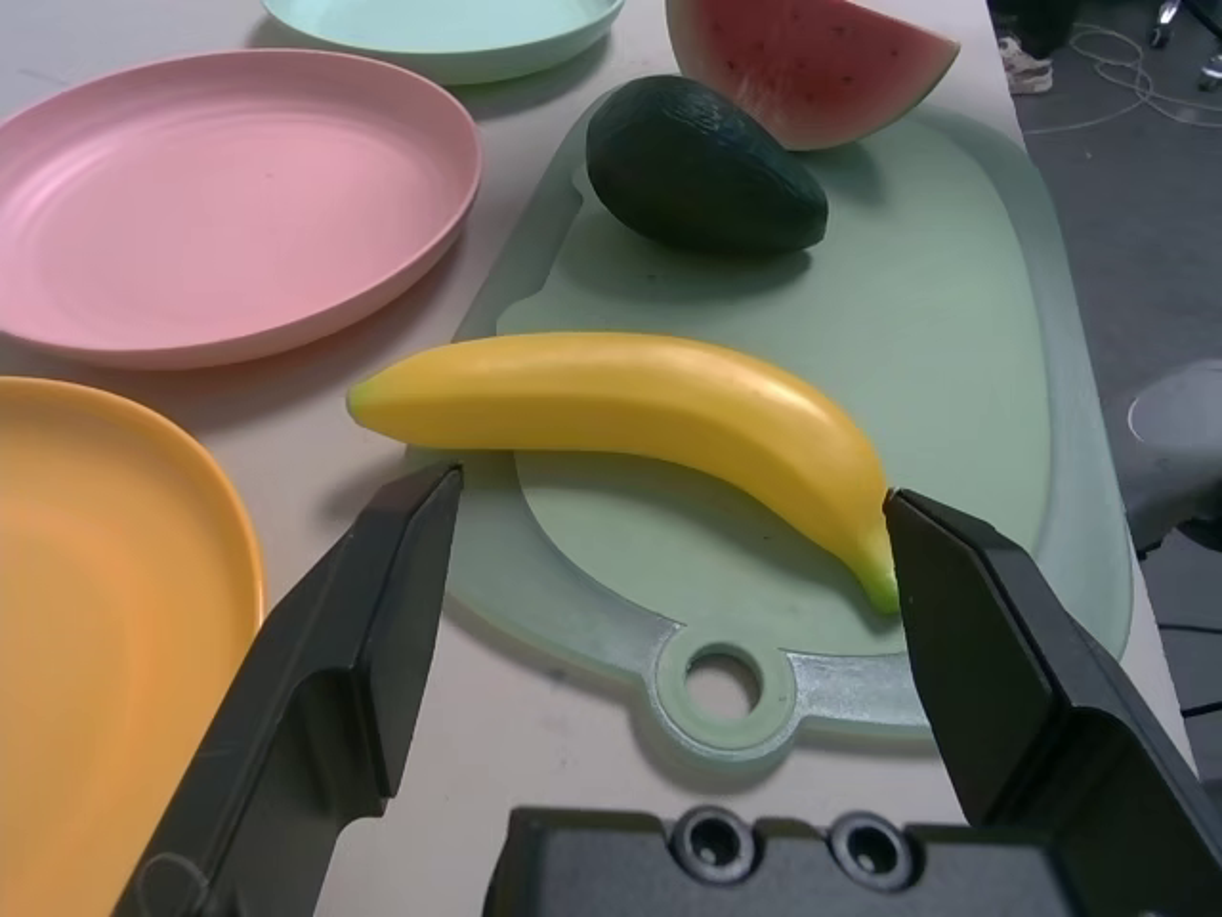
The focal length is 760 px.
Measured along its longest side, the dark green avocado is about 0.089 m.
By my estimate, the watermelon wedge is 0.316 m from the camera.
From the camera's viewpoint, the farther of the pink plate and the banana is the pink plate.
The direct distance between the dark green avocado at (684, 167) and the watermelon wedge at (825, 71) works out to 0.102 m.
